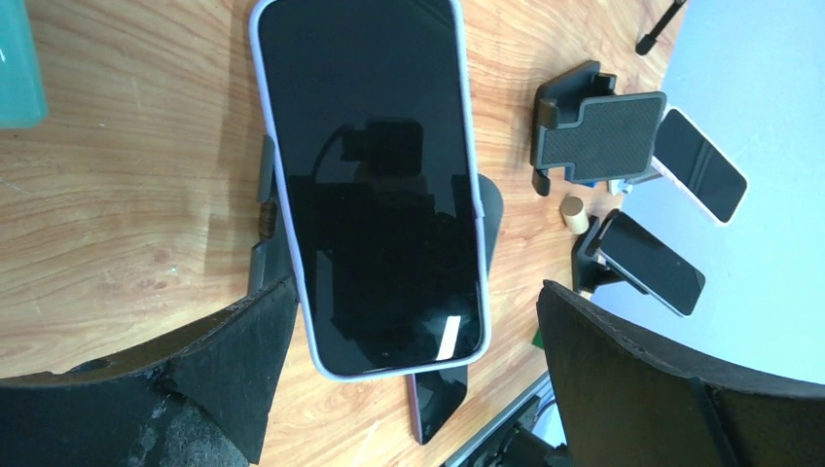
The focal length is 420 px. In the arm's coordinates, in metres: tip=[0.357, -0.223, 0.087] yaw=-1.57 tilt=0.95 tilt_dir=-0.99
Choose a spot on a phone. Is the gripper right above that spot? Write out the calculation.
Phone: pixel (362, 58)
Going straight down, the gripper lands at: (369, 265)
Offset right in the image ≈ 0.012 m
Offset up in the image ≈ 0.073 m
Image right, in the arm's axes = (cos(yaw), sin(yaw)) = (cos(-1.57), sin(-1.57)) = (0.001, -1.000)
Image up, in the arm's axes = (-sin(yaw), cos(yaw)) = (1.000, 0.001)
Move = offset right × image right + offset up × image up = 0.012 × (0.001, -1.000) + 0.073 × (1.000, 0.001) = (0.073, -0.012) m
New position = tip + move = (0.357, -0.223) + (0.073, -0.012) = (0.430, -0.235) m
Distance to move = √(0.073² + (-0.012)²) = 0.074 m
Lined up (within 0.02 m)? 0.074 ≥ 0.02, so no
